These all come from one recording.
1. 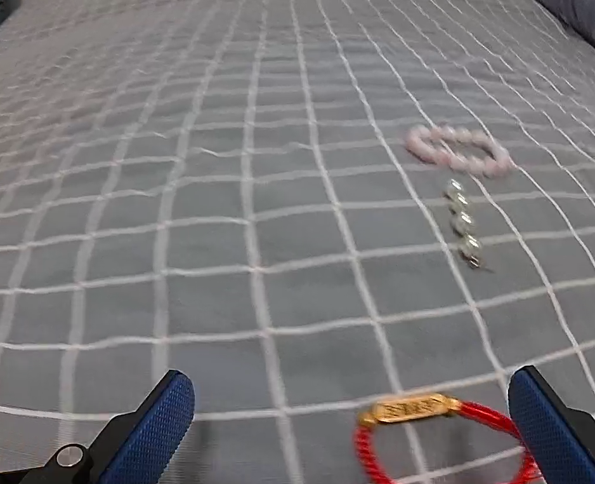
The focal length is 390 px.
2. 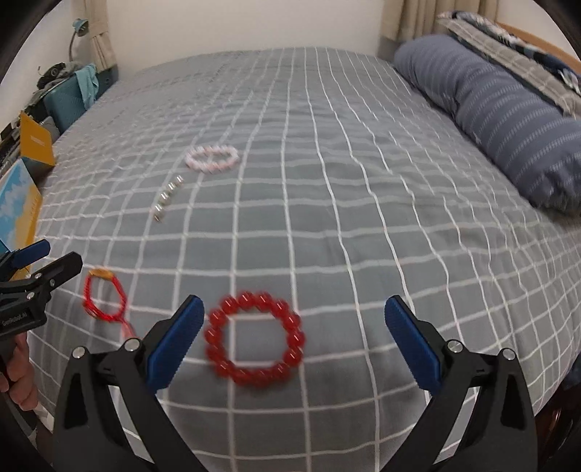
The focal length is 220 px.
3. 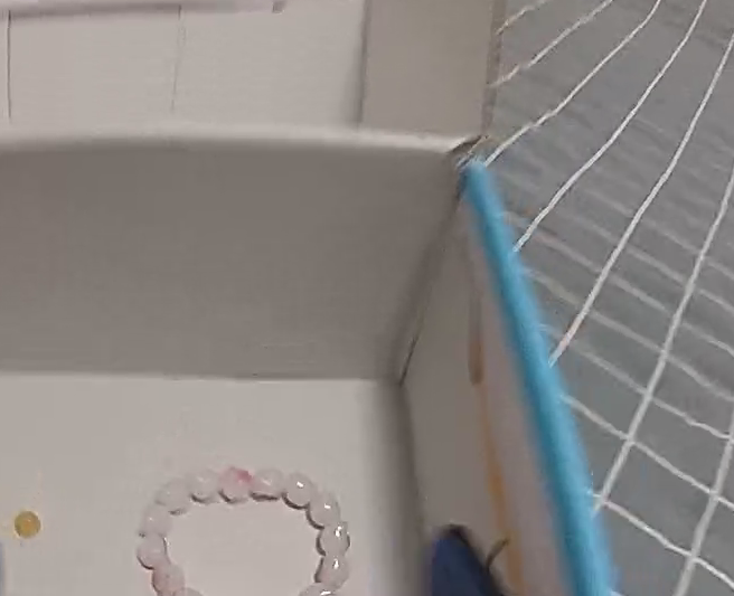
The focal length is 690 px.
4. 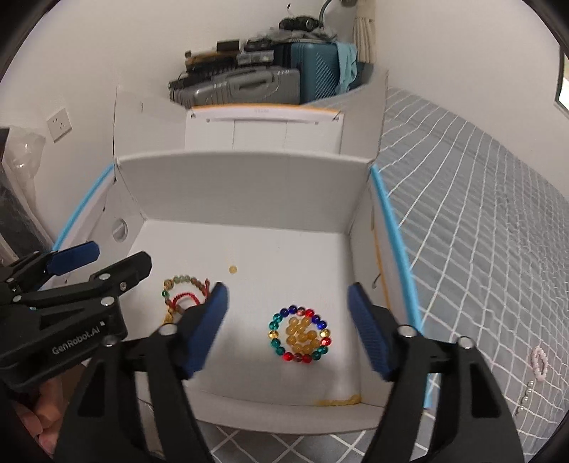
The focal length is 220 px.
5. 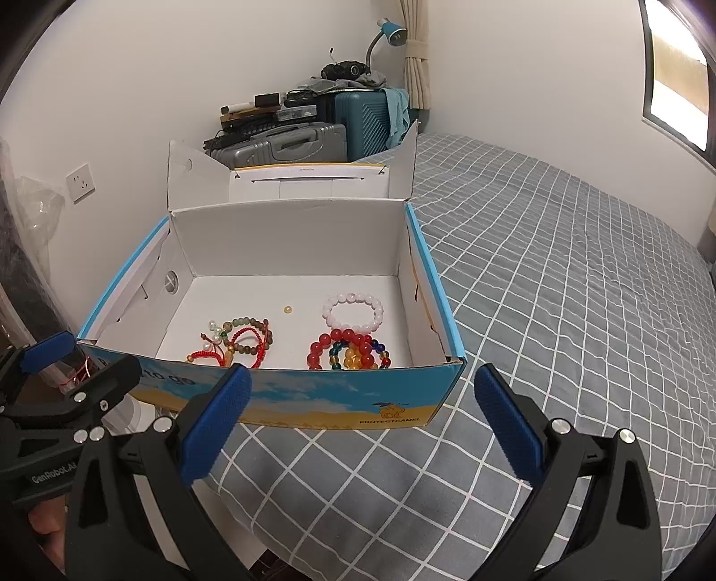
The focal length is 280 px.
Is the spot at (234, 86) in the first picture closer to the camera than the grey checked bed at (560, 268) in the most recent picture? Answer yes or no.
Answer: Yes.
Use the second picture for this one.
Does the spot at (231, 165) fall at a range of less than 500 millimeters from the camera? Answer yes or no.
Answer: Yes.
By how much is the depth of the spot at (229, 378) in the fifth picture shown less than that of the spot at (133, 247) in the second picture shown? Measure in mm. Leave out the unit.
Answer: 93
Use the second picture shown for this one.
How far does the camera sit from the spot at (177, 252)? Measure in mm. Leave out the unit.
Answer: 184
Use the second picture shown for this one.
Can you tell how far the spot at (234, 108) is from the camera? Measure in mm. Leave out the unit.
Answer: 419
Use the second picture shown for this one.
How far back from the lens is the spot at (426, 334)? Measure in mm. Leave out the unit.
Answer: 73
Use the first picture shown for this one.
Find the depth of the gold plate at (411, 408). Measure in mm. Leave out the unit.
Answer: 143
